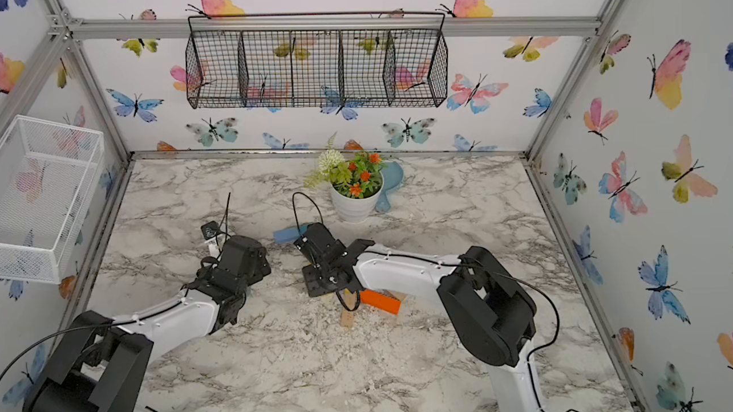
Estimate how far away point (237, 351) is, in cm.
88.5
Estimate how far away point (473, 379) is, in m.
0.85
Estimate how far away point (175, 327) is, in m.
0.55
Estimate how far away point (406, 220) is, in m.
1.09
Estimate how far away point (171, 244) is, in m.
1.05
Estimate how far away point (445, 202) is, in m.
1.14
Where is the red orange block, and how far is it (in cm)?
(392, 305), 93.8 cm
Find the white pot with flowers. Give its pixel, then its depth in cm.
(357, 180), 99.3 cm
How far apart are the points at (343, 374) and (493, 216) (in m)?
0.56
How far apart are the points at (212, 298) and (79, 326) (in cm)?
20.6
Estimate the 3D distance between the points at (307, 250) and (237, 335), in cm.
27.1
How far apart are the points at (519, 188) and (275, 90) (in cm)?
71.0
